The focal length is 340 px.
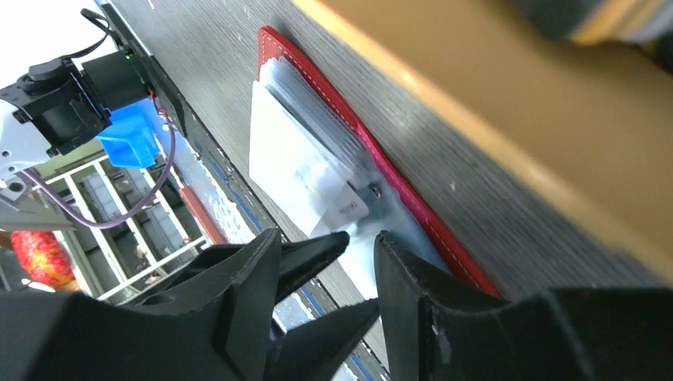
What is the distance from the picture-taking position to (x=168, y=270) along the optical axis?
12.146 ft

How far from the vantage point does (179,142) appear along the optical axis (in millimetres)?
554

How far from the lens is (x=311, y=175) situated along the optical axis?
0.15m

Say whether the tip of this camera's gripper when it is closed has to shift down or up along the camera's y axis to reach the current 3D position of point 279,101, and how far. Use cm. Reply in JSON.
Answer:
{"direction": "up", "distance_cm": 5.5}

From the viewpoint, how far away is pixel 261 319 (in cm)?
10.9

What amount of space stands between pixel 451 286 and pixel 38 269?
13.797 feet

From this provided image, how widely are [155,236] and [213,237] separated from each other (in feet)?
11.63

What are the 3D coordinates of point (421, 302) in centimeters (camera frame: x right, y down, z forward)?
(1.9, 2.3, 7.2)

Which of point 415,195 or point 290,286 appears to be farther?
point 290,286

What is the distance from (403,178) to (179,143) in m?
0.52

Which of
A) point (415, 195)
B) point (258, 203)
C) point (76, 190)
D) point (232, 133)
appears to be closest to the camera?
point (415, 195)

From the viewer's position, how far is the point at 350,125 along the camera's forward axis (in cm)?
13.1

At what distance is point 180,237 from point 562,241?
4.23 metres

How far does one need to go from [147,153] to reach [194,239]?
3.31m

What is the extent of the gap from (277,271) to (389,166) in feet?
0.20

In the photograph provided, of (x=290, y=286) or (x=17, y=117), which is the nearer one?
(x=290, y=286)

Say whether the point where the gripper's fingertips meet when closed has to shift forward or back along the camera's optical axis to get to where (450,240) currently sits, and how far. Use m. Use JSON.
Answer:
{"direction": "back", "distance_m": 0.030}

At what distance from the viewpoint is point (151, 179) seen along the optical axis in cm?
418.9

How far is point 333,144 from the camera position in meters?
0.13

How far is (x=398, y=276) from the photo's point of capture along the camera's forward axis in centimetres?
9.6

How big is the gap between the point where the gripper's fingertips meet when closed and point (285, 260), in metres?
0.03

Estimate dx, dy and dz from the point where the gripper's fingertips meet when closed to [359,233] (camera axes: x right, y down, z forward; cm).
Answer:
(1.6, 0.0, 1.0)

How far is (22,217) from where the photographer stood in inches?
30.14

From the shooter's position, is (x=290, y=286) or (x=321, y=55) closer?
(x=321, y=55)

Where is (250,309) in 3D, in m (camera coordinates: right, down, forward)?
(-0.023, 0.032, 0.094)

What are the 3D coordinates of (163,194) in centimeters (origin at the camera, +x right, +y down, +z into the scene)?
(-207.1, 0.0, 418.3)

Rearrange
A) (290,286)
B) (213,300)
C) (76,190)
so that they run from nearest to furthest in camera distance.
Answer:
(213,300), (290,286), (76,190)
